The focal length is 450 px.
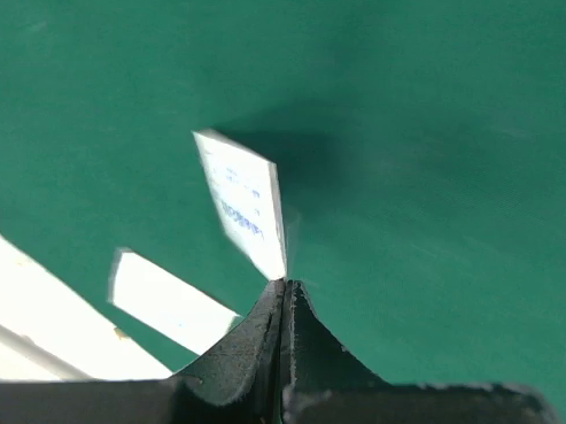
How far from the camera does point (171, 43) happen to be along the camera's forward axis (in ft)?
0.553

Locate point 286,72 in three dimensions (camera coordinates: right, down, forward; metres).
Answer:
(0.001, -0.049, 0.157)

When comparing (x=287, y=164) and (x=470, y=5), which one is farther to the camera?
(x=287, y=164)

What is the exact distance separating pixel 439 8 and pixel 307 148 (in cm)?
6.6

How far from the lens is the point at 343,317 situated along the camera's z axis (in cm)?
20.9

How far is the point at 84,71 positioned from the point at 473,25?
0.154m

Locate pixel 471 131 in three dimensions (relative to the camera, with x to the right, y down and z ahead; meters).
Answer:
(0.061, -0.026, 0.142)

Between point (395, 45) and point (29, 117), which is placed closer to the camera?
point (395, 45)

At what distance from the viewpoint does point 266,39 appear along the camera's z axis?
153mm

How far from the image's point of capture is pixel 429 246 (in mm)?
170

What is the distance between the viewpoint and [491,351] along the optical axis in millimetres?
185

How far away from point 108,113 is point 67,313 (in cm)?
17.3

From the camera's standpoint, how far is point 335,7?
139mm

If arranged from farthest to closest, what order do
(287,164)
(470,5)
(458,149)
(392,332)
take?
(392,332) → (287,164) → (458,149) → (470,5)

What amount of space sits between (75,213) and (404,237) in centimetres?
17.4

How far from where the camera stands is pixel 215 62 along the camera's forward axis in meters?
0.166

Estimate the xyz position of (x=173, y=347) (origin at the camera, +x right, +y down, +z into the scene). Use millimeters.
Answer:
(-66, 83, 278)

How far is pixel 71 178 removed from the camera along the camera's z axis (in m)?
0.232

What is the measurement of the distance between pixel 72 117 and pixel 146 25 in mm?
65

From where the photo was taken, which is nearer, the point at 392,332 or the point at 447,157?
the point at 447,157

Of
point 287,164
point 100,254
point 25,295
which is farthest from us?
point 25,295

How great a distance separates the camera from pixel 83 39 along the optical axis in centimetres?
18.4
